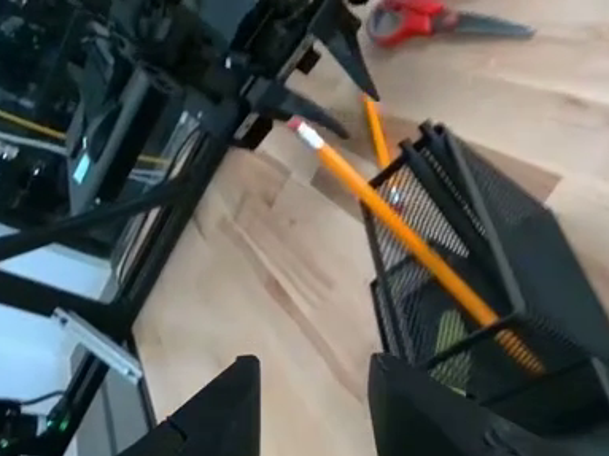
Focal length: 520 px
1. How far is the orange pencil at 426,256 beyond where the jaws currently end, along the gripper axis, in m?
0.138 meters ahead.
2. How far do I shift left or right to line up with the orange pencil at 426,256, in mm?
Something like 62 millimeters to the right.
